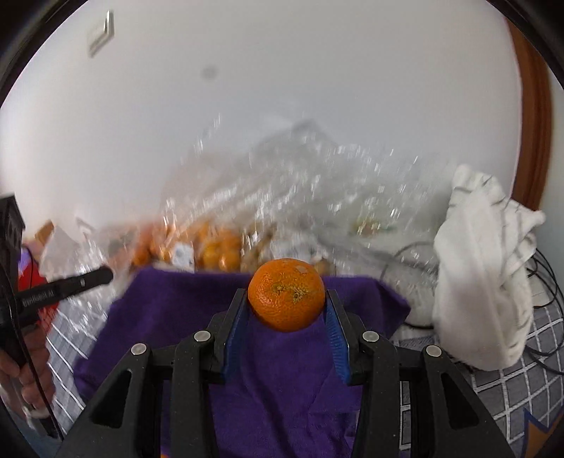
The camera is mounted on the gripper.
| estimated 3D distance, the spot at pixel 298,139 to the spot at pixel 223,212 | 156 millimeters |
| distance from camera to the spot at pixel 412,288 | 220 millimeters |
| the spot at pixel 152,354 z-depth | 64 millimeters |
